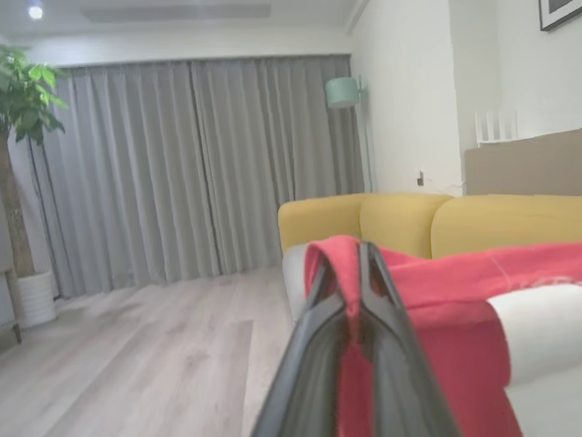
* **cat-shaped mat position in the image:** can't see any cat-shaped mat
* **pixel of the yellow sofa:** (573, 219)
